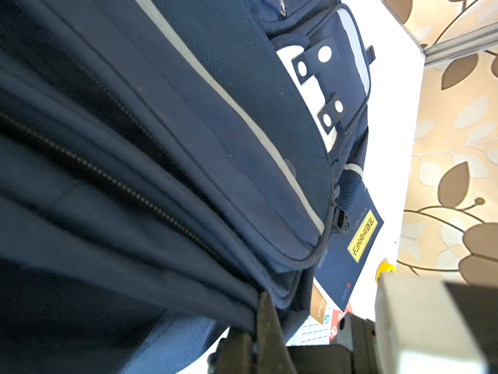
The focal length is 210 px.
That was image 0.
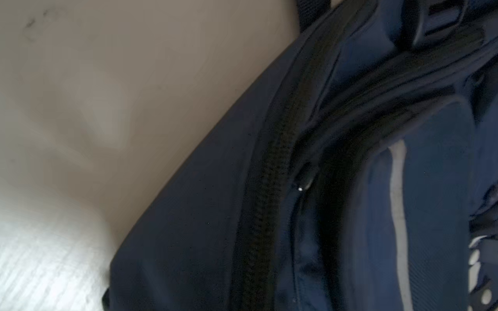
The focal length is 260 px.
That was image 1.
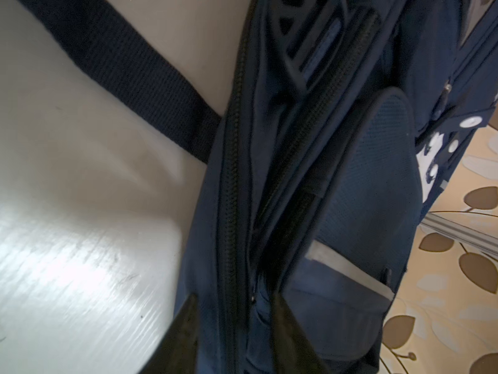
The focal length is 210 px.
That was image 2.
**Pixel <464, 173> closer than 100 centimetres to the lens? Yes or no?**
Yes.

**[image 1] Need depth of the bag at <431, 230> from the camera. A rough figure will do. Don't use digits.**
Eighteen centimetres.

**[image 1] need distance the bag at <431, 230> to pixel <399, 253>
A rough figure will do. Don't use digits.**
Four centimetres.

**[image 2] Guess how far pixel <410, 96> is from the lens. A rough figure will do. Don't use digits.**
Fifteen centimetres.

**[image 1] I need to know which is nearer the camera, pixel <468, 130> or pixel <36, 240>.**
Pixel <36, 240>.

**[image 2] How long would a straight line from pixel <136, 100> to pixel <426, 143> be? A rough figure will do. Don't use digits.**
Twenty-four centimetres.

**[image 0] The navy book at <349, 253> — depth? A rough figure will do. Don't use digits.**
Thirty-three centimetres.

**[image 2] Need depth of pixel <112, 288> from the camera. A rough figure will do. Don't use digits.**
Ten centimetres.

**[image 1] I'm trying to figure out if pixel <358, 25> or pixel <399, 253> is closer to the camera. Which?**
Pixel <358, 25>.

